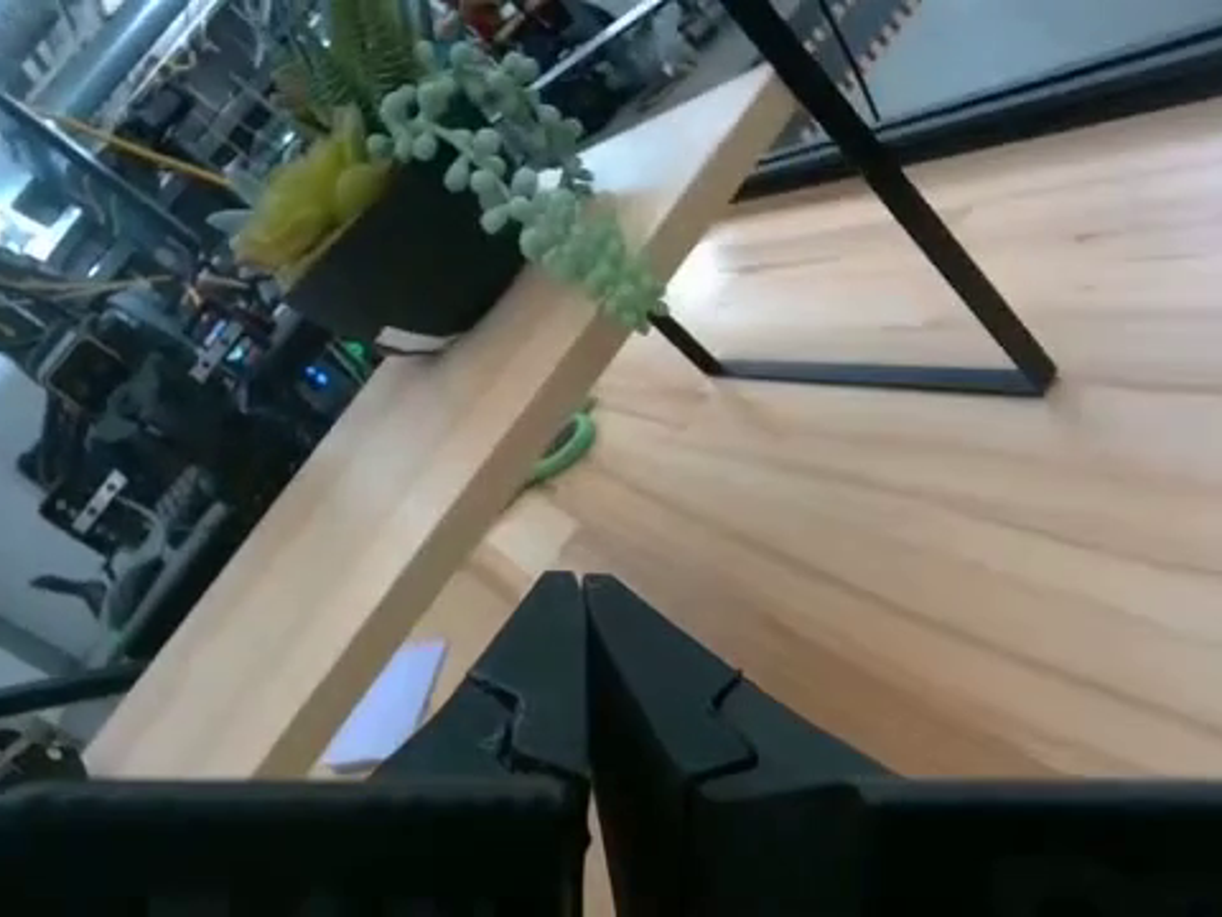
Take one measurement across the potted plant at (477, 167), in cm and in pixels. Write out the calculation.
Actual size ≈ 10.8 cm
Endpoints: (400, 349), (525, 56)
Size in the image = √((525 - 400)² + (349 - 56)²) = 319 px
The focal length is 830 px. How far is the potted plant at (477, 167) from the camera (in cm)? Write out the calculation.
Distance = focal length · actual size / size in the image = 830 · 10.8 / 319 = 28.1 cm
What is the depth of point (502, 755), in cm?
6.1
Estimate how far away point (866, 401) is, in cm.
34.5
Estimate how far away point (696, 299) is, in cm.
53.8
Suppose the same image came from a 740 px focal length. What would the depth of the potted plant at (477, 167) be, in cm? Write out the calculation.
Distance = focal length · actual size / size in the image = 740 · 10.8 / 319 = 25.1 cm
